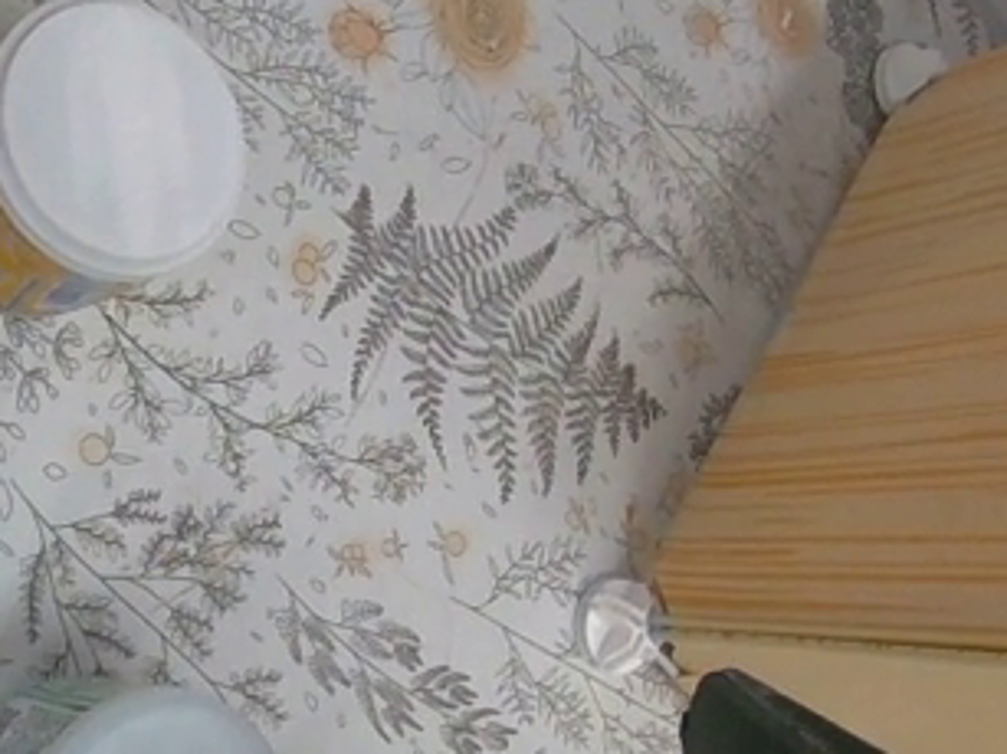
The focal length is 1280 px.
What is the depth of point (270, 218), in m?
0.404
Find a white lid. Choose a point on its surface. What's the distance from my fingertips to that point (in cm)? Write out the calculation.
Where the fingertips would meet: at (302, 701), depth ≈ 14.9 cm
White lid: at (113, 145), depth ≈ 29.6 cm
Ahead = object depth - fingertip depth = 29.6 - 14.9 = 14.7 cm
Right of the fingertips ≈ -4.8 cm
Down from the fingertips ≈ -11.1 cm
Straight-line distance = √(ahead² + right² + down²) = √(14.7² + (-4.8)² + (-11.1)²) = 19.0 cm
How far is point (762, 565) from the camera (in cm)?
43.9
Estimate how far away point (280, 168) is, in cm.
40.6
